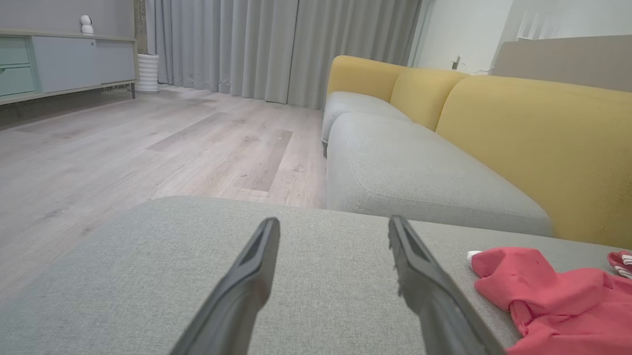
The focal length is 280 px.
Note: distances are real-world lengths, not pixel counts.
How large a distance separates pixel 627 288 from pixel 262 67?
12.319 feet

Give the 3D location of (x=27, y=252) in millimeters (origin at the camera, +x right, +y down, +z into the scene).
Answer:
(-807, 209, 771)

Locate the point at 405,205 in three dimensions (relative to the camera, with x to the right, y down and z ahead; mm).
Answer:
(215, 66, 662)

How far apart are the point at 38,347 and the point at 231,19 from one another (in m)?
3.814

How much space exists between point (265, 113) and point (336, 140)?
6.305 ft

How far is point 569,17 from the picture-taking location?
1289 mm

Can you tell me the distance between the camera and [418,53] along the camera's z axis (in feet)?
10.259

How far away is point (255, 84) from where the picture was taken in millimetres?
3653

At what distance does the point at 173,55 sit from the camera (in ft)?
11.616

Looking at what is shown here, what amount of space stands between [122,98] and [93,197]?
194.0cm

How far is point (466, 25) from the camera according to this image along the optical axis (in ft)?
6.998

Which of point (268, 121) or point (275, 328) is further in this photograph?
point (268, 121)

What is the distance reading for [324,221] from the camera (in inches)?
16.96

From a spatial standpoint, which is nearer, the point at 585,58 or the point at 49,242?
the point at 49,242

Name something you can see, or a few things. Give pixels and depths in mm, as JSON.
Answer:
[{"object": "shorts", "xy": [585, 320], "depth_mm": 251}, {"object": "yellow backrest", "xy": [568, 148], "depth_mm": 739}]

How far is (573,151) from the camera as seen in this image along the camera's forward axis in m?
0.724

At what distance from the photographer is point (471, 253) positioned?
0.348 m

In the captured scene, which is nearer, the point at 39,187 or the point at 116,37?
the point at 39,187
